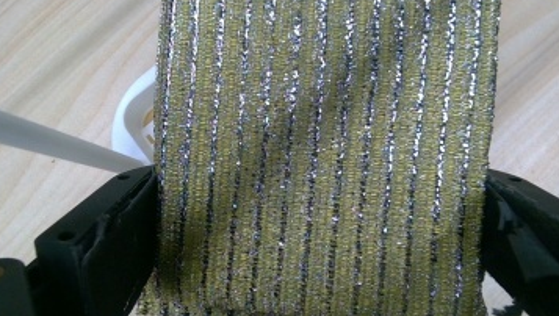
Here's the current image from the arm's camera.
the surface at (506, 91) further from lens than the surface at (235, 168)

yes

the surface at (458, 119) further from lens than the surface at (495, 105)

no

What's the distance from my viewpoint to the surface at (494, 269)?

7.4 centimeters

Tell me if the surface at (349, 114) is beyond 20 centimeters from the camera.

no

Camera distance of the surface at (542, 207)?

6.5 centimeters

